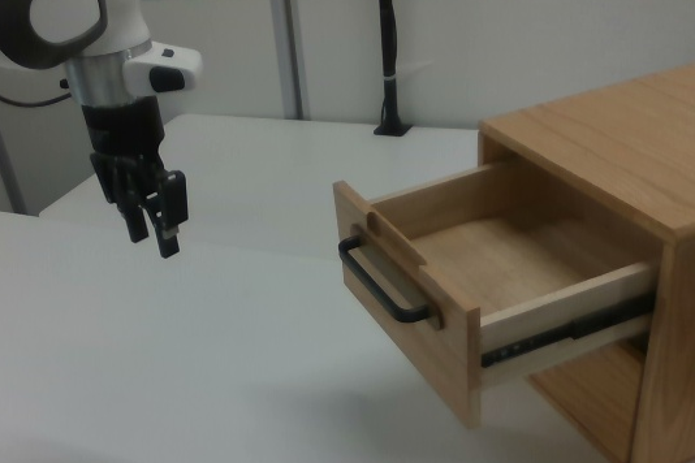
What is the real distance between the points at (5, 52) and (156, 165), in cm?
19.8
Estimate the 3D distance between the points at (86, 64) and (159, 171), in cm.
12.4
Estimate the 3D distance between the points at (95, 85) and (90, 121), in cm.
4.7
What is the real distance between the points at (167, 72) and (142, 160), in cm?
9.7
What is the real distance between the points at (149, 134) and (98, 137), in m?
0.050
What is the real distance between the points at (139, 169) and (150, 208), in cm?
4.2
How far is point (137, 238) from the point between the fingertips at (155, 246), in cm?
2.8
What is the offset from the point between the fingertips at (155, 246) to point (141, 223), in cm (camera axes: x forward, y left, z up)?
1.1, 1.8, 2.7
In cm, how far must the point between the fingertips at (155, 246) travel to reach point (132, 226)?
3.5
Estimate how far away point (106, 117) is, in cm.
76.5
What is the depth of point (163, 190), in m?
0.786
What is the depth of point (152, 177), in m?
0.801
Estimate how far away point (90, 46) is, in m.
0.719
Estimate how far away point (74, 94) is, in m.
0.763
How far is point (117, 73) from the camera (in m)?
0.737
